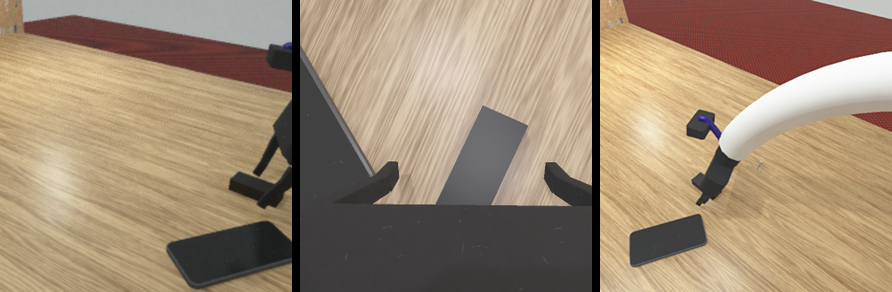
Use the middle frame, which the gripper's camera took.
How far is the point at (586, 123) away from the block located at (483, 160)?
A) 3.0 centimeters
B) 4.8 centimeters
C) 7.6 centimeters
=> C)
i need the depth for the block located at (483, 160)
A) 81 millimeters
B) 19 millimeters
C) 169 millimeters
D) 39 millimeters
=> C)
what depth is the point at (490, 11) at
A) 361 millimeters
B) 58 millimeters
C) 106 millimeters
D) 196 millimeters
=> D)
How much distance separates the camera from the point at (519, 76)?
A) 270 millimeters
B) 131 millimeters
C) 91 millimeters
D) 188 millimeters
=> D)
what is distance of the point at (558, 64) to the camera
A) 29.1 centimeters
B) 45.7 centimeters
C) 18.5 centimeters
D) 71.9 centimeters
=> C)
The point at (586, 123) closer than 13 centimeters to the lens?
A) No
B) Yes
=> A)
